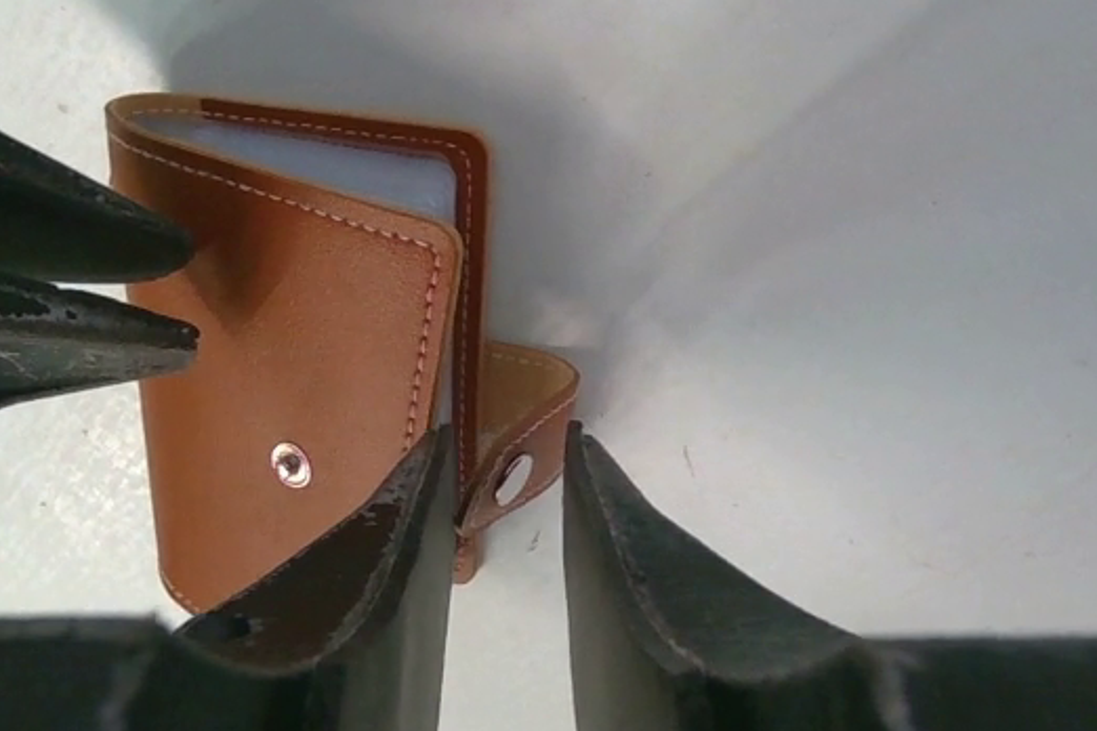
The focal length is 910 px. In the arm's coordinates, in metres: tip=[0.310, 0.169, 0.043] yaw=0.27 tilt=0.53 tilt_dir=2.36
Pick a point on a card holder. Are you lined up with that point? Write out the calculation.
Card holder: at (326, 202)
Going straight down, the gripper lands at: (546, 377)
Gap right in the image: about -0.030 m
Gap up in the image: about 0.038 m
Image right, in the arm's axes = (cos(yaw), sin(yaw)) = (cos(0.27), sin(0.27)) = (0.964, 0.267)
Image up, in the arm's axes = (-sin(yaw), cos(yaw)) = (-0.267, 0.964)
Move = gap right * image right + gap up * image up = -0.030 * (0.964, 0.267) + 0.038 * (-0.267, 0.964) = (-0.039, 0.029) m
Target = tip + move = (0.310, 0.169) + (-0.039, 0.029) = (0.271, 0.198) m
Length of the move = sqrt((-0.039)^2 + 0.029^2) = 0.049 m
Lined up (within 0.02 m)? 0.049 >= 0.02, so no
